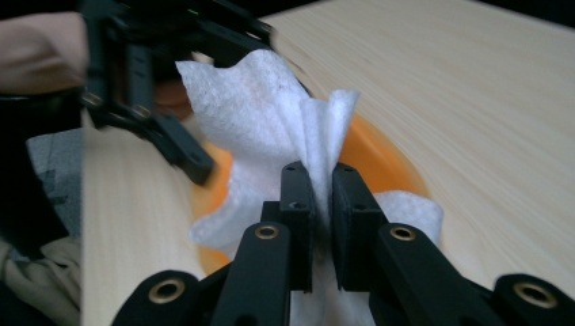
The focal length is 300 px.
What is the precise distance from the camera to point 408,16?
462 millimetres

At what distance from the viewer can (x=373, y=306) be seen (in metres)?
0.070

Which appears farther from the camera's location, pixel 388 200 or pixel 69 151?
pixel 69 151

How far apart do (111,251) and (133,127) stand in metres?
0.120

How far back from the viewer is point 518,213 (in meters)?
0.207

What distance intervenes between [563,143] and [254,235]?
305 millimetres

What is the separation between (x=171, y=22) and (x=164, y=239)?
0.151 m

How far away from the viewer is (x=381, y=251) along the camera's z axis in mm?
65

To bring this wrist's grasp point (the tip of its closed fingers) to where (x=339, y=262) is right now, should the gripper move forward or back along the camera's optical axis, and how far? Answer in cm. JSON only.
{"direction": "back", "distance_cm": 3.3}

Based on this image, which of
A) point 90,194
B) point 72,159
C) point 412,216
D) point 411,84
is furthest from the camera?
point 72,159

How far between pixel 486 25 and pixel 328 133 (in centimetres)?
45.0

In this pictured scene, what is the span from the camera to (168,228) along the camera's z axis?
22.7cm

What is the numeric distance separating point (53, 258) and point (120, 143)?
158mm

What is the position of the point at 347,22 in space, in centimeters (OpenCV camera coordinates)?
(9.7, -22.4, 46.8)

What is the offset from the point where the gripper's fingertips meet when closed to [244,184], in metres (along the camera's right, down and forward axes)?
(-0.026, 0.002, 0.004)

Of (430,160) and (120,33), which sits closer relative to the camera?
(120,33)

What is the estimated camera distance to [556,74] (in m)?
0.319

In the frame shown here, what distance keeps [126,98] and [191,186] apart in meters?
0.109

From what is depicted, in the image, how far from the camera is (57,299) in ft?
0.864

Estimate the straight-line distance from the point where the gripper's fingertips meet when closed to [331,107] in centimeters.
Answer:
2.9

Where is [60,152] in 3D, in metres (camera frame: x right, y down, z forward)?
(-1.062, -0.047, 1.369)

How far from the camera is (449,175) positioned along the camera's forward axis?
23.7 centimetres

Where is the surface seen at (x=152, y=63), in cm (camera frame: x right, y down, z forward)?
(-8.2, -6.1, 18.0)

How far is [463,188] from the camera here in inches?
8.94

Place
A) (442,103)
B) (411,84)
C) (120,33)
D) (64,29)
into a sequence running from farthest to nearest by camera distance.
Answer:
(411,84) → (442,103) → (64,29) → (120,33)

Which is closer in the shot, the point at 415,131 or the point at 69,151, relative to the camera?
the point at 415,131

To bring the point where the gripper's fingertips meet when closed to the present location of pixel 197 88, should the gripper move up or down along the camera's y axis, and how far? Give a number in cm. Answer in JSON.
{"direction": "up", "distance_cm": 3.4}
